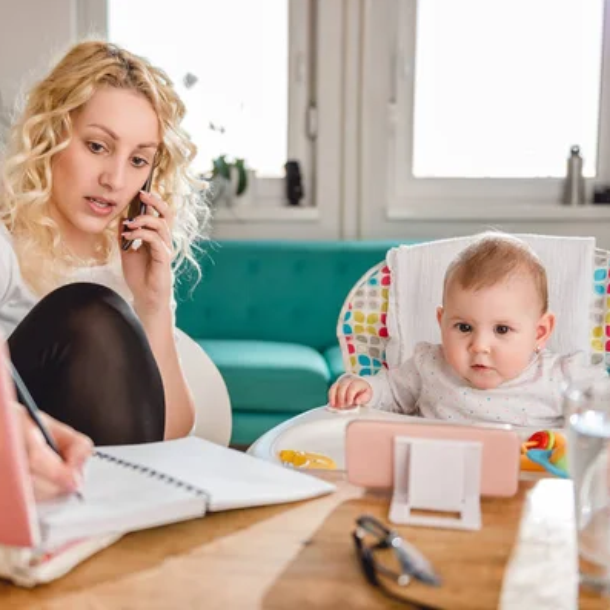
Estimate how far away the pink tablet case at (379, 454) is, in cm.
85.4
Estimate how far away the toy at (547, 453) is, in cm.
105.9
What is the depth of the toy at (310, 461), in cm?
120.1
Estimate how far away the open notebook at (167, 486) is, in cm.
83.7
